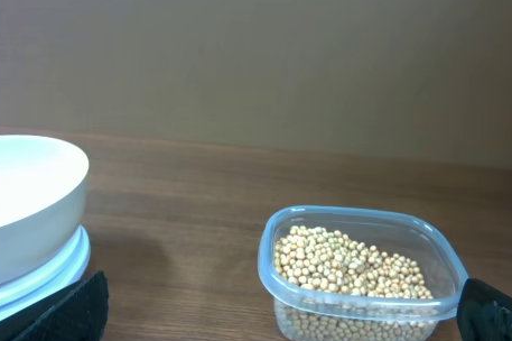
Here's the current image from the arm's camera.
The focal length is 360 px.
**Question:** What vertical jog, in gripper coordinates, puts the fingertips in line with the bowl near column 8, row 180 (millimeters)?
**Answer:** Down by 91 mm

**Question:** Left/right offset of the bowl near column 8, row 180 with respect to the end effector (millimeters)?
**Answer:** Left by 272 mm

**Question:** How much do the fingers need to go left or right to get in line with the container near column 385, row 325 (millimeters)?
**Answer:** Right by 73 mm

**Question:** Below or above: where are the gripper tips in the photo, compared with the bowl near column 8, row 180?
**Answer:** Below

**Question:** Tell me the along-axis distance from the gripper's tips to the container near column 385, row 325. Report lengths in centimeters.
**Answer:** 11.7 cm

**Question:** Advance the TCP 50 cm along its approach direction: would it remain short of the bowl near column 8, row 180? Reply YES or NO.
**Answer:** NO

